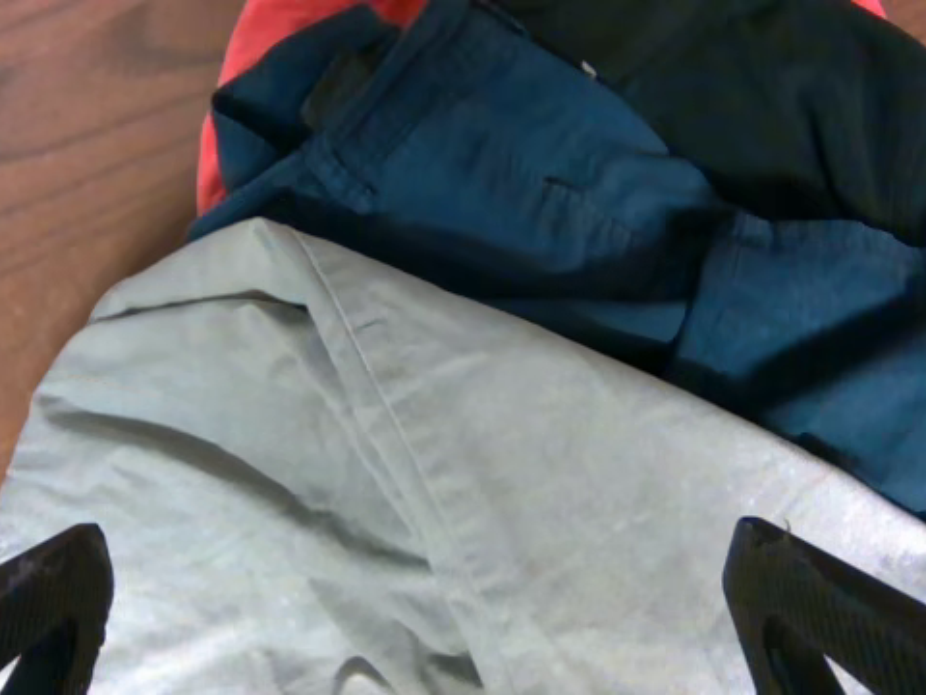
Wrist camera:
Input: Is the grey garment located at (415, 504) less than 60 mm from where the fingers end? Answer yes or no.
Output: no
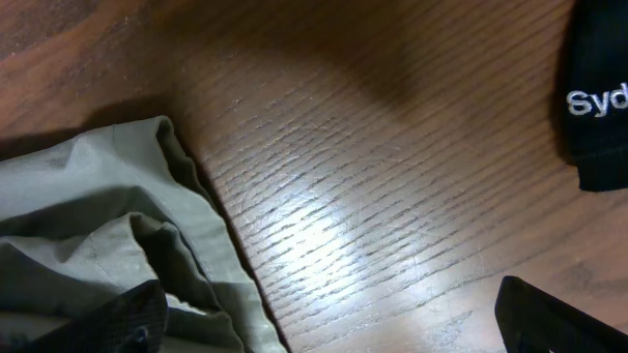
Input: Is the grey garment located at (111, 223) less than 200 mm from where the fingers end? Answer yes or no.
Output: yes
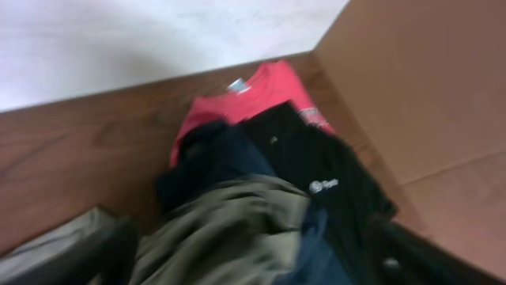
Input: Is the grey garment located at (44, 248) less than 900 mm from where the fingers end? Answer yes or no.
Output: yes
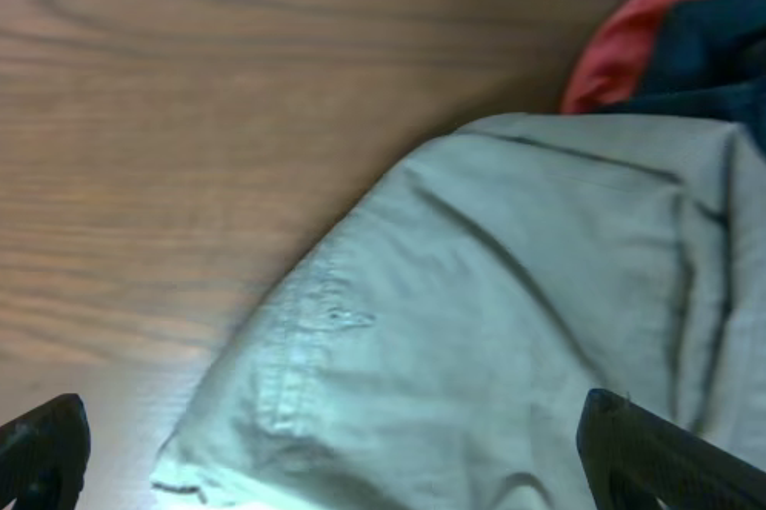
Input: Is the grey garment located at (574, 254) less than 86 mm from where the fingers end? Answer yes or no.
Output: no
